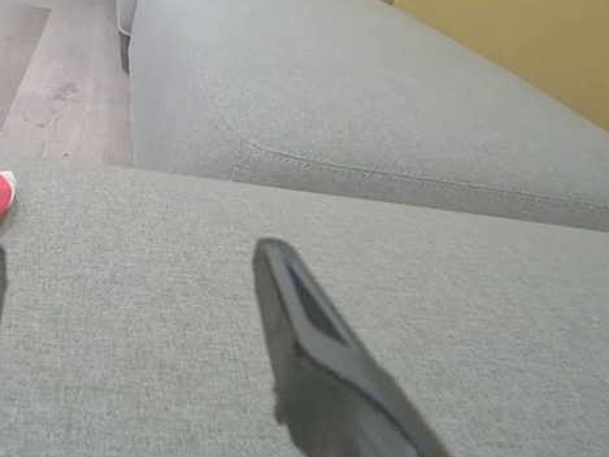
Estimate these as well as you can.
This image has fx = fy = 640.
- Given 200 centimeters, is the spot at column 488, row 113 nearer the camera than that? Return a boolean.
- true
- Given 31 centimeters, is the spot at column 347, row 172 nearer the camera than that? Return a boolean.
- false
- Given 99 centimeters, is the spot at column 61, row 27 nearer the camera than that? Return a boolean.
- false
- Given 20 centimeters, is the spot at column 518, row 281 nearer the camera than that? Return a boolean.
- false
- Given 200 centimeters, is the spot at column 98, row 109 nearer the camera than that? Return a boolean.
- true
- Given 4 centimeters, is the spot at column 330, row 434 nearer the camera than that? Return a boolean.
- false
